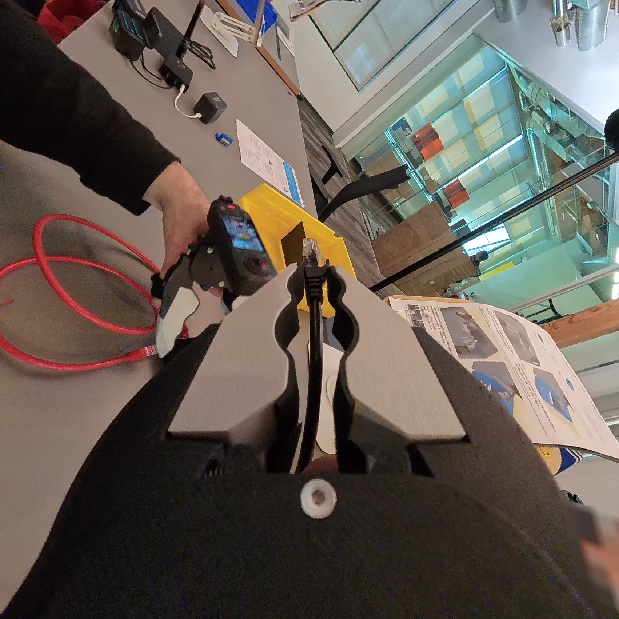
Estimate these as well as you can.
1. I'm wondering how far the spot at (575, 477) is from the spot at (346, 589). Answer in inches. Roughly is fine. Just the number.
185
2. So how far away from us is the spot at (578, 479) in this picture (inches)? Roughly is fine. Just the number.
127
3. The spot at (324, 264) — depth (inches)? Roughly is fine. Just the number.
6
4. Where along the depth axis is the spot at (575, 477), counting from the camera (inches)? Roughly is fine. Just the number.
128
